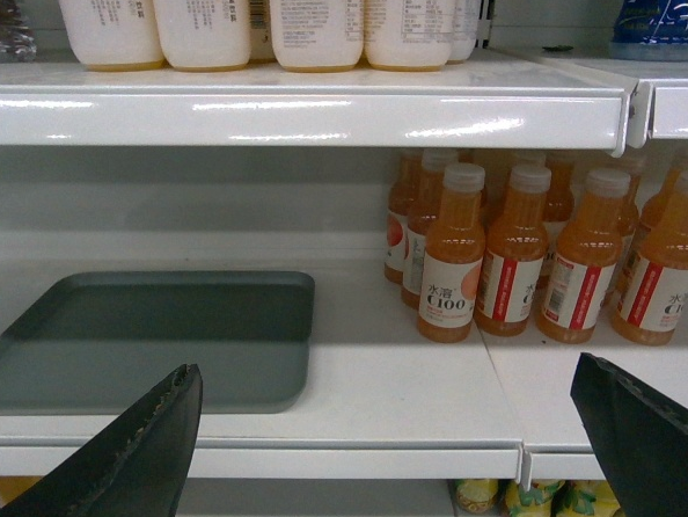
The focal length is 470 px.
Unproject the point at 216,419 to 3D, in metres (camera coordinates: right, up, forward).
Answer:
(-0.117, -0.147, 0.420)

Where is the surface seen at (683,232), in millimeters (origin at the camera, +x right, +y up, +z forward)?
(348, 27, 474)

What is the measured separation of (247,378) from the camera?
0.463m

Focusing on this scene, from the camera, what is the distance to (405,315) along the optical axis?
56.9 cm

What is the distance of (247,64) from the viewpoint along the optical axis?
35.8cm

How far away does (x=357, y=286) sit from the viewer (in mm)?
624

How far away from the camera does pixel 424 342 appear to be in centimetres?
52.4

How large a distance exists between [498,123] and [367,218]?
1.303ft

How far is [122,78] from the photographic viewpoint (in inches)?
11.54

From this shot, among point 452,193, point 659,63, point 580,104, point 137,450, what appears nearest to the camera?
point 137,450

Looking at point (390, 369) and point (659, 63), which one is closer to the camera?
point (659, 63)

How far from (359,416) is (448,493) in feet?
1.118

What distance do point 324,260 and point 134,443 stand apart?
611mm

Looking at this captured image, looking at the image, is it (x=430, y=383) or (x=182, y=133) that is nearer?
(x=182, y=133)

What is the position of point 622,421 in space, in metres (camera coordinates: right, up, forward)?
(0.051, -0.030, 0.084)

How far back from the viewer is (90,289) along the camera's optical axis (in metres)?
0.620

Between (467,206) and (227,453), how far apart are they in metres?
0.321

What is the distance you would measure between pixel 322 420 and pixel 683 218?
0.415 m

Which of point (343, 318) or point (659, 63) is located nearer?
point (659, 63)

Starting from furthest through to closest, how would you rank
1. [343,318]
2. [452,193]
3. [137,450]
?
[343,318] > [452,193] > [137,450]

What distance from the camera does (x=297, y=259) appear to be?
68.4 centimetres

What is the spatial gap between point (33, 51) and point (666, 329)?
692mm

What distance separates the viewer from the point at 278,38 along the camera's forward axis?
310 millimetres
